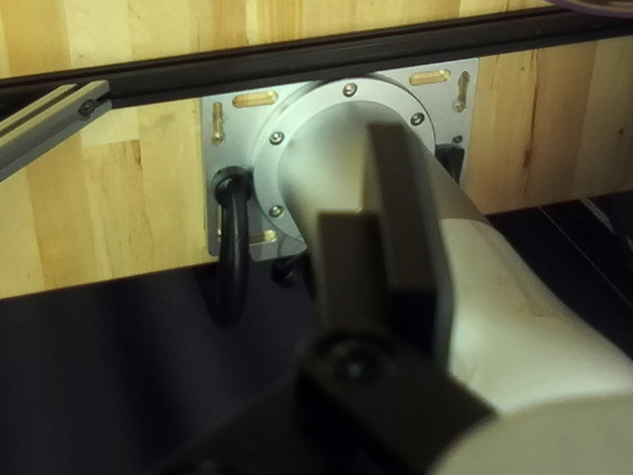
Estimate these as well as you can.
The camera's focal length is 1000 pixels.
Operator: Estimate how far from the lens the spot at [614, 181] is. Measure in cm.
Robot: 76.2
Operator: Compute the depth of the spot at [25, 81] in camera coordinates. Measure in cm.
Robot: 57.6
Operator: For this photo, is the spot at [274, 169] or the spot at [110, 305] closer to the camera?
Robot: spot at [274, 169]
Operator: What depth would a depth sensor at the camera report for the spot at [305, 89] in cm?
Robot: 61.1
Operator: Tell me the distance between the spot at [274, 169] and the spot at [110, 305]. Measure in cm.
Robot: 43.3
Operator: I'd like the distance from the camera to the spot at [81, 216]. Measure in cm.
Robot: 64.2
Operator: Find out if the spot at [343, 95] is farther than 100 cm from the camera
Answer yes or no.
Robot: no
Operator: how far between the spot at [25, 81] and the spot at [81, 216]
Measure in cm.
Robot: 10.3
